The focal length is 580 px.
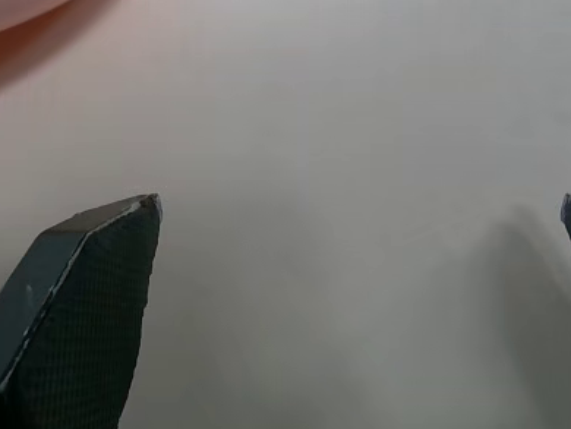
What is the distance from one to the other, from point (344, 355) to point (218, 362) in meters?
0.02

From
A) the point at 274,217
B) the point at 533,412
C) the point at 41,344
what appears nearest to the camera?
the point at 41,344

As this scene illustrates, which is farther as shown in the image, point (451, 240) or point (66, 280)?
point (451, 240)

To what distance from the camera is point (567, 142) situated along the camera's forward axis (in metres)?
0.12

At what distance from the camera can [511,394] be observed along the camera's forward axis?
3.68 inches

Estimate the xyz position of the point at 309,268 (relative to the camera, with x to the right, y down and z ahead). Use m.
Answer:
(0.005, 0.010, 0.109)

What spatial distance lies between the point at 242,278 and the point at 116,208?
1.12 inches

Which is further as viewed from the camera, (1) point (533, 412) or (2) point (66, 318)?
(1) point (533, 412)

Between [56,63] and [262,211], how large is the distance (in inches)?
2.89

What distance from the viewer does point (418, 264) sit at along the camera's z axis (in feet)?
0.36

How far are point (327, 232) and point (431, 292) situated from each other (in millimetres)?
23

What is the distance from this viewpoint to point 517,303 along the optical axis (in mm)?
102

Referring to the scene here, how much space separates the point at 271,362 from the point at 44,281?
43 millimetres

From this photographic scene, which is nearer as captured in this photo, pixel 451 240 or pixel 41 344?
pixel 41 344

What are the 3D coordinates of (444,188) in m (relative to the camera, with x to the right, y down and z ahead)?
(0.033, -0.006, 0.118)

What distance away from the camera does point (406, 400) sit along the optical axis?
0.10 metres

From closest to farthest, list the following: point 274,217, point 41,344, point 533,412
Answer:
point 41,344
point 533,412
point 274,217

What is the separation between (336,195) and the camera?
0.12 m

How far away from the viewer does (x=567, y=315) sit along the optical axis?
3.97 inches

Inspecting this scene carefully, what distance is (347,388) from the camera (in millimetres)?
96

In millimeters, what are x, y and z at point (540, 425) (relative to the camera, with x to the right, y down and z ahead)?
(39, 33, 90)

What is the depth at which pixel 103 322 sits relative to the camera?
7.6 centimetres
